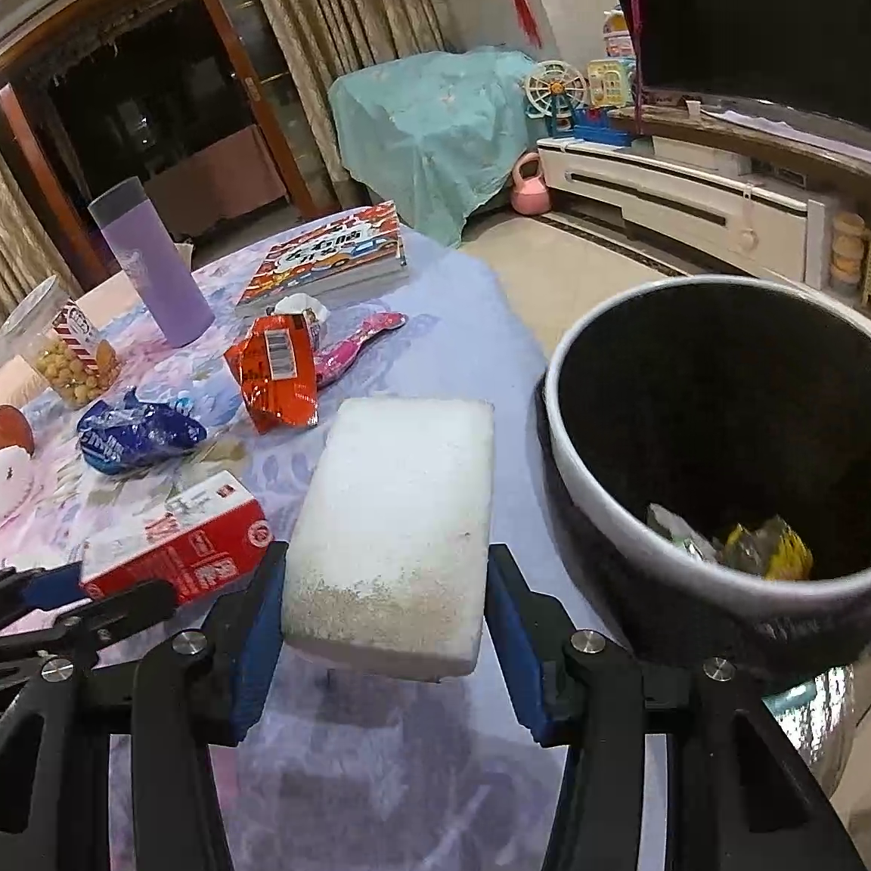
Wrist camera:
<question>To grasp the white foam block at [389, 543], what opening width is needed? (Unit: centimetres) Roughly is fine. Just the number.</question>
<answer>5</answer>
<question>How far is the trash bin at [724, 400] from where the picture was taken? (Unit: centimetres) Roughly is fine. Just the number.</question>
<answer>24</answer>
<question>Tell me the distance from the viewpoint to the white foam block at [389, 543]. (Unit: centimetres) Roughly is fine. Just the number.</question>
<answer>11</answer>
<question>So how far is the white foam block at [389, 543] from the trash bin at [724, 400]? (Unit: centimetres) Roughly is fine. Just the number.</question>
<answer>26</answer>
